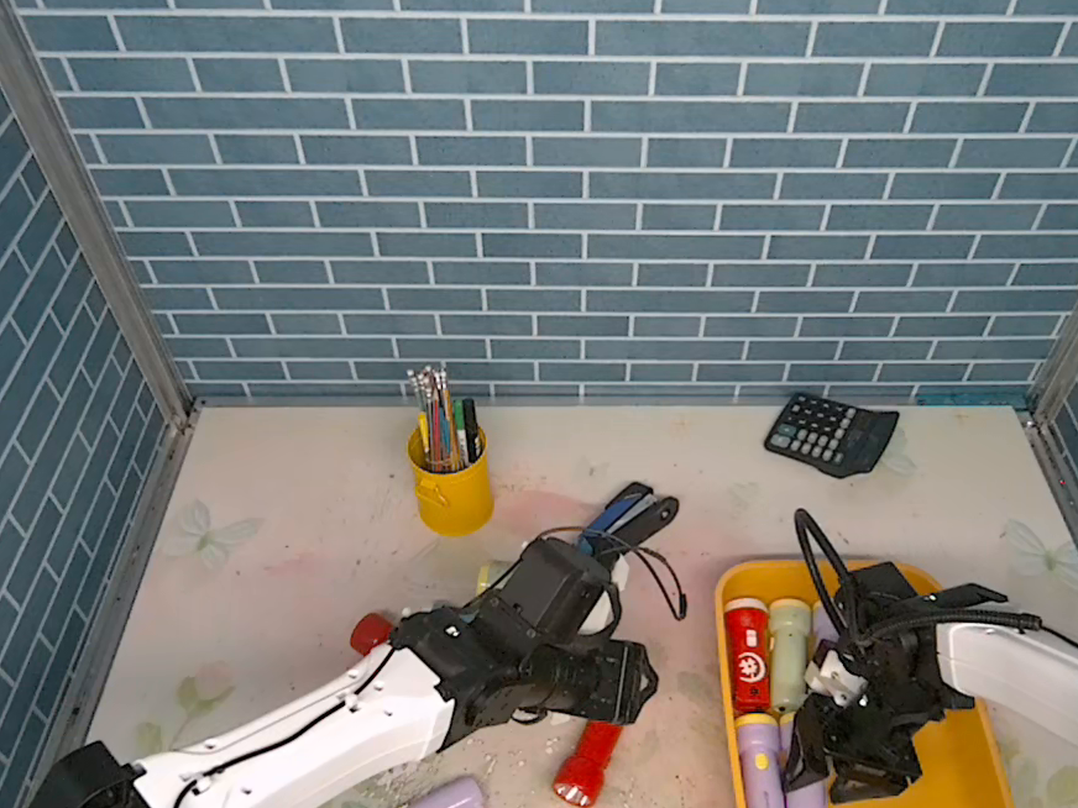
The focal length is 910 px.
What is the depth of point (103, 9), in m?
0.884
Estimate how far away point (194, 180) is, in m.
1.026
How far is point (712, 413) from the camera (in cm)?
124.5
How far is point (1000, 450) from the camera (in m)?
1.219
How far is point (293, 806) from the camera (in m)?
0.502
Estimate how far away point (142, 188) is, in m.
1.034
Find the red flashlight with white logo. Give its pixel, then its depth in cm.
(747, 623), 98.6 cm
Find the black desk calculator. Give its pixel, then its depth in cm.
(837, 440), 117.5 cm
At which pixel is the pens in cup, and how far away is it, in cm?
(449, 436), 105.4 cm
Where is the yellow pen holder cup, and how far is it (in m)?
(458, 504), 1.053 m
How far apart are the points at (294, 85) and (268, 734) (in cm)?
72.2
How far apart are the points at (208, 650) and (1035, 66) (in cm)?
108.2
